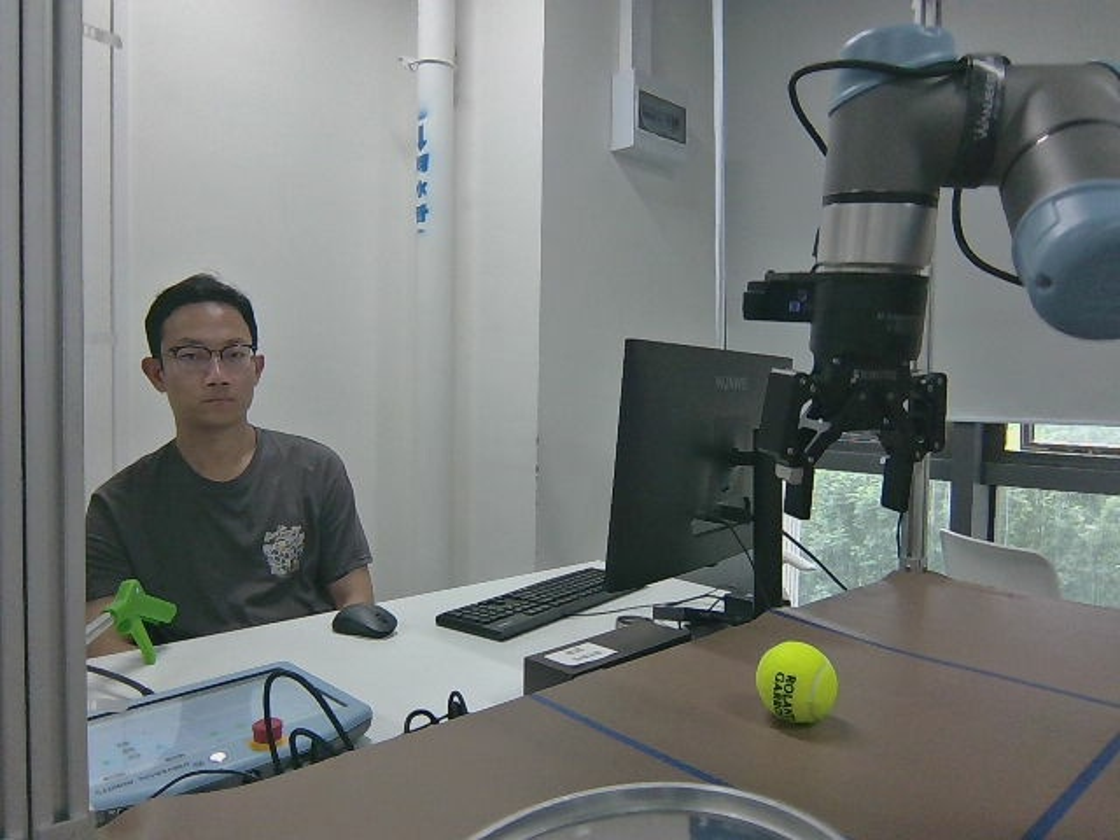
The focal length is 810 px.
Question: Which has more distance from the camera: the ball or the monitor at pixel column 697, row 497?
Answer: The monitor

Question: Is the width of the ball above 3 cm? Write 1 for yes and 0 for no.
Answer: 1

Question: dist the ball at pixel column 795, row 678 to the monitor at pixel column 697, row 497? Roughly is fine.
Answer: Approximately 47 cm

